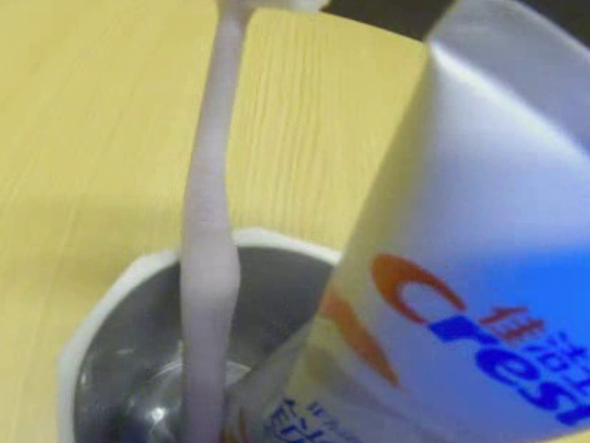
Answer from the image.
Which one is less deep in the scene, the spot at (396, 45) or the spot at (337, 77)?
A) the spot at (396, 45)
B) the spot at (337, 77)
B) the spot at (337, 77)
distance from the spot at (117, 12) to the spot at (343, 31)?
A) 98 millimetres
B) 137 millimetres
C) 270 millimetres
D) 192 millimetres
D) 192 millimetres
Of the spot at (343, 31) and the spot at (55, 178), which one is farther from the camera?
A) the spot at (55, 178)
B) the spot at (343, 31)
B) the spot at (343, 31)
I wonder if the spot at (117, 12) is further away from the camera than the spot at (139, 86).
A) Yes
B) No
A) Yes
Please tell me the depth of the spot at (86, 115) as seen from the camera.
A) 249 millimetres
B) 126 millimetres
A) 249 millimetres
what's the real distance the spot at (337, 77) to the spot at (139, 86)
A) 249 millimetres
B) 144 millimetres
B) 144 millimetres
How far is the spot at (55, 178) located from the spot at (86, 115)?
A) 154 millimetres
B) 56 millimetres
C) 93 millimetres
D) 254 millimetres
B) 56 millimetres
